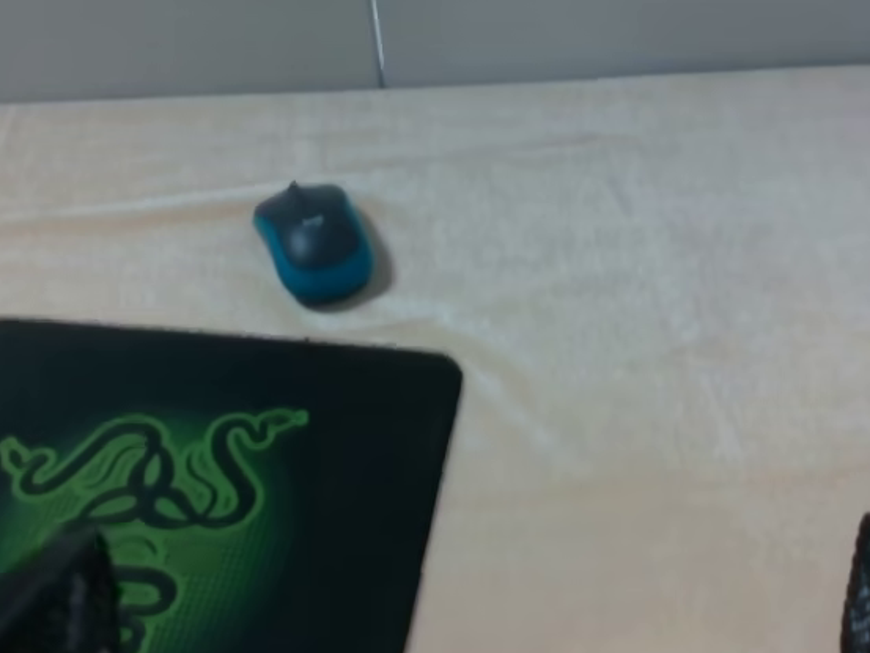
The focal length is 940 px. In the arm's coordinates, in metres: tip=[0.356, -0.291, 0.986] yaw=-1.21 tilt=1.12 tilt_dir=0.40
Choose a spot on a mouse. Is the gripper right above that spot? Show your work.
Mouse: pixel (310, 241)
Spot straight below the gripper: below the picture
Gap right in the picture ≈ -0.095 m
Gap up in the picture ≈ 0.329 m
Picture right, in the arm's axes = (cos(yaw), sin(yaw)) = (cos(-1.21), sin(-1.21)) = (0.353, -0.936)
Picture up, in the arm's axes = (-sin(yaw), cos(yaw)) = (0.936, 0.353)
Move = gap right × picture right + gap up × picture up = -0.095 × (0.353, -0.936) + 0.329 × (0.936, 0.353) = (0.274, 0.205) m
Target = tip + move = (0.356, -0.291) + (0.274, 0.205) = (0.630, -0.086) m
Length of the move = √(0.274² + 0.205²) = 0.342 m
Lined up (within 0.02 m)? 0.342 ≥ 0.02, so no
